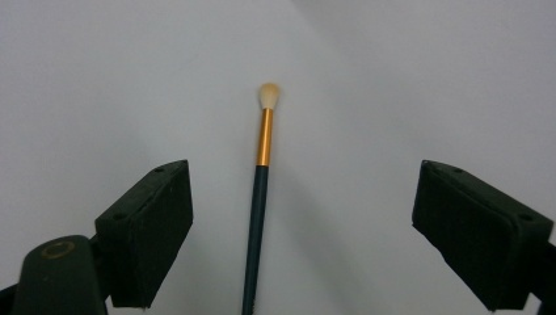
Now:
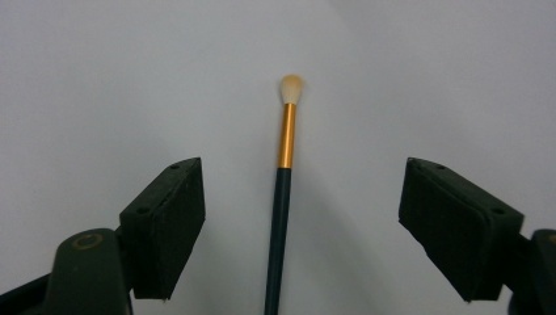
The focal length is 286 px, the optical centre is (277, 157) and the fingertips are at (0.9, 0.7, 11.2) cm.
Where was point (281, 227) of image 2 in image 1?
[258, 223]
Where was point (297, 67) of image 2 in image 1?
[276, 75]
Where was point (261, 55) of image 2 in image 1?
[242, 65]
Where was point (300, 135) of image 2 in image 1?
[278, 137]
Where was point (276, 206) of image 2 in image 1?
[254, 200]
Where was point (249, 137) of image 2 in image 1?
[231, 138]
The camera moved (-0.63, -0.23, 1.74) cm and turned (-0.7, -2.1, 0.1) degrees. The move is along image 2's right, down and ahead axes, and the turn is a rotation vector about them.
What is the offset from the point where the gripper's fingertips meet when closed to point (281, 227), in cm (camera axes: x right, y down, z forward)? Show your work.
Same point in image 1: (258, 223)
Lens distortion: small
Without the rotation = (258, 223) rotated by (0.7, 2.1, -0.1) degrees = (269, 219)
Parallax in x = 269 - 281 = -12 px
Pixels from centre = 269 - 277 = -8 px
Depth = (focal length * move right - pixels from centre * move ahead) / parallax = (286 * (-0.63) - (-8) * 1.74) / (-12) = (-180.18 - (-13.92)) / (-12) = -166.26 / (-12) = 13.9 cm
Right of the camera = (x - centre x) * depth / focal length = (281 - 277) * 13.9 / 286 = 0.2 cm
Down from the camera = (y - centre y) * depth / focal length = (227 - 157) * 13.9 / 286 = 3.4 cm
Offset = (right, down, depth) - fingertips = (0.2, 3.4, 13.9) - (0.9, 0.7, 11.2) = (-0.7, 2.7, 2.7) cm
Would closing now pinch that exact spot? no
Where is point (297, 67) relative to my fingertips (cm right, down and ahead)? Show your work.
Same point in image 1: (276, 75)
Lens distortion: small, but the parallax is too slight for a reliable depth
Depth by eye ≈ 16.5 cm
Right of the camera = (x - centre x) * depth / focal length = (297 - 277) * 16.5 / 286 = 1.2 cm
Down from the camera = (y - centre y) * depth / focal length = (67 - 157) * 16.5 / 286 = -5.2 cm
Offset = (right, down, depth) - fingertips = (1.2, -5.2, 16.5) - (0.9, 0.7, 11.2) = (0.3, -5.9, 5.3) cm
Would closing now pinch that exact spot? no
